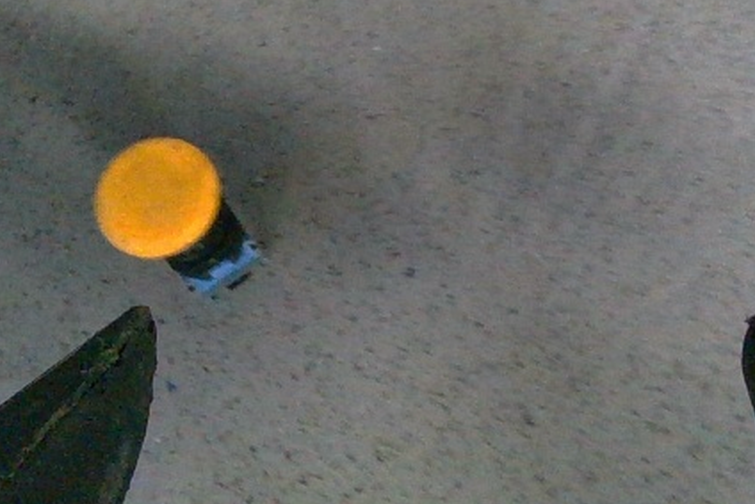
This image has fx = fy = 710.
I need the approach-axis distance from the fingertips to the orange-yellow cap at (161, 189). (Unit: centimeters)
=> Depth-wise, along the approach, the orange-yellow cap at (161, 189) lies in front of the fingers by 10.5 cm.
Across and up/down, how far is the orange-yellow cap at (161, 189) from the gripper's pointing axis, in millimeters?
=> To center the orange-yellow cap at (161, 189) on the tool axis, the gripper moves 77 mm left and 41 mm down.
